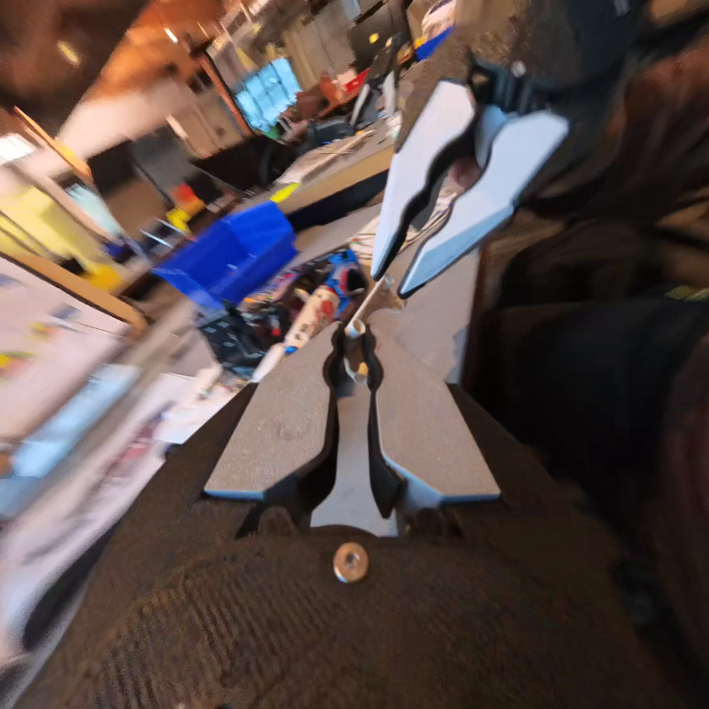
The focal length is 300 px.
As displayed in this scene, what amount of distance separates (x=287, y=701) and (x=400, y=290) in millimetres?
147

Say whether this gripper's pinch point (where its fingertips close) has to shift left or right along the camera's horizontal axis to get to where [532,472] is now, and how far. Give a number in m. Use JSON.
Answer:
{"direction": "right", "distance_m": 0.041}

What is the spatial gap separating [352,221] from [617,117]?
44.7cm

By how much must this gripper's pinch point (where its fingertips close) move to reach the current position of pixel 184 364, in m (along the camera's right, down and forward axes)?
(-0.277, 0.032, 0.332)

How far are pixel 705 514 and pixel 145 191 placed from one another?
238.4 cm

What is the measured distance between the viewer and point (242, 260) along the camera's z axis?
31.00 inches

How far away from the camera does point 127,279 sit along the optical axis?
1652mm

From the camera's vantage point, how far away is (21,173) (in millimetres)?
4982

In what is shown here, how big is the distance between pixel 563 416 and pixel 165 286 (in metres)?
2.207

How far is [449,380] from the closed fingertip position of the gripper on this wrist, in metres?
0.101

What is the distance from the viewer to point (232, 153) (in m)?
0.966

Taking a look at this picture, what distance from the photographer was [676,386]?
6.63 inches

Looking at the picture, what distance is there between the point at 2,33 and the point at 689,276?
7.496m

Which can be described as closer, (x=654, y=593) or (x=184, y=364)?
(x=654, y=593)

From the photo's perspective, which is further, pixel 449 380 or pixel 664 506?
pixel 449 380

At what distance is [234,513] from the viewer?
0.061 m

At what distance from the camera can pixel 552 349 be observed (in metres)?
0.283

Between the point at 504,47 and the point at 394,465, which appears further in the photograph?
the point at 504,47

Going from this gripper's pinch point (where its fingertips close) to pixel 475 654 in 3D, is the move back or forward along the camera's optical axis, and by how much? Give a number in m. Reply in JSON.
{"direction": "back", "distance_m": 0.112}

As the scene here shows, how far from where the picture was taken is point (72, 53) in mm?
3908

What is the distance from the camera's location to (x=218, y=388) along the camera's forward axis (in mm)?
254

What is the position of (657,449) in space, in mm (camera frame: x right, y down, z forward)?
(164, 51, 162)

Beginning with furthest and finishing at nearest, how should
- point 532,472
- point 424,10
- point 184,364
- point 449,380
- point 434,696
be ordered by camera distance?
point 424,10 > point 184,364 > point 449,380 > point 532,472 > point 434,696

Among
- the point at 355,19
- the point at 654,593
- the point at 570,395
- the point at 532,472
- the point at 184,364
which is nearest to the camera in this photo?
the point at 532,472

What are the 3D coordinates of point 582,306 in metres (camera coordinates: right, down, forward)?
(0.236, -0.050, 0.309)

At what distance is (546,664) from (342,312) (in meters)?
0.265

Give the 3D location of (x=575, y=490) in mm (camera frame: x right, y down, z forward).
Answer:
(168, 104, 227)
